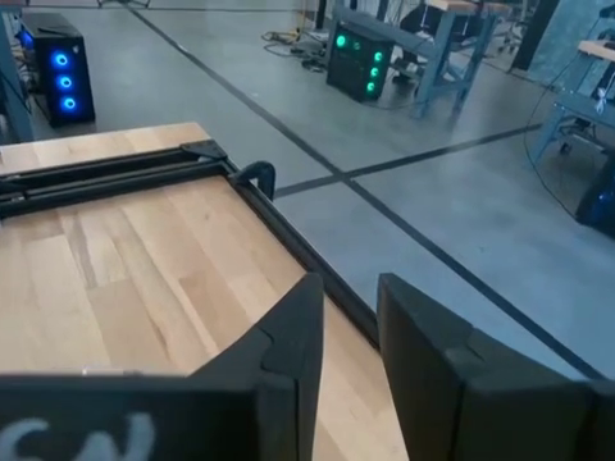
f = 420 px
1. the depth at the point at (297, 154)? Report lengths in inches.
The point at (297, 154) sits about 107.4 inches away.
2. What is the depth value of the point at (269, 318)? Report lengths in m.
0.080 metres, roughly.
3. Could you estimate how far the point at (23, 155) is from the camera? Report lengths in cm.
The camera is 66.4 centimetres from the point at (23, 155).
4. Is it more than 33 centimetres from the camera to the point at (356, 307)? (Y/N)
Y
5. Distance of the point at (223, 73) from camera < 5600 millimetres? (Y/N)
Y
